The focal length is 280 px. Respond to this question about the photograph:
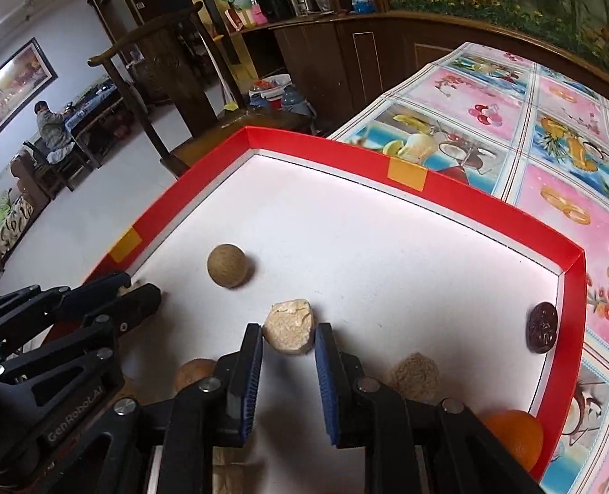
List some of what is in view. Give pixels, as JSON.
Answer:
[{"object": "framed painting", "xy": [5, 95]}, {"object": "person seated", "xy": [50, 133]}]

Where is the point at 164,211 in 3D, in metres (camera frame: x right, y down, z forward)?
(-0.098, -0.026, 0.178)

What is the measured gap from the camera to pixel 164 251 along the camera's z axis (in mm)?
177

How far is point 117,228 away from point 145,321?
6.383ft

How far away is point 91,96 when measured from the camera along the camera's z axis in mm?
2442

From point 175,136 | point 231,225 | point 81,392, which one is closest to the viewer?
point 81,392

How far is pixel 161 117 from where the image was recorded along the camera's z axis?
9.428ft

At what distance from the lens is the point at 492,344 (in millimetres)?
108

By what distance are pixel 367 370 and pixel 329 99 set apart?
1558mm

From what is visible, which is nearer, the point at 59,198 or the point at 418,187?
the point at 418,187

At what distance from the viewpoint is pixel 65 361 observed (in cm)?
7.5

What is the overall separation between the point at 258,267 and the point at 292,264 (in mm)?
19

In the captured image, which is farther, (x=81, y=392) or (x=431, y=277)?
(x=431, y=277)

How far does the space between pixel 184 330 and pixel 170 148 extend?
2441mm

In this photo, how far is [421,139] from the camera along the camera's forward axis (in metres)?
0.212

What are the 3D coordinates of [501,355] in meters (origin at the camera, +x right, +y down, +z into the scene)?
(0.097, 0.050, 0.104)

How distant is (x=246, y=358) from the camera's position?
0.090 metres

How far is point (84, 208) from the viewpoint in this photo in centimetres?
207.5
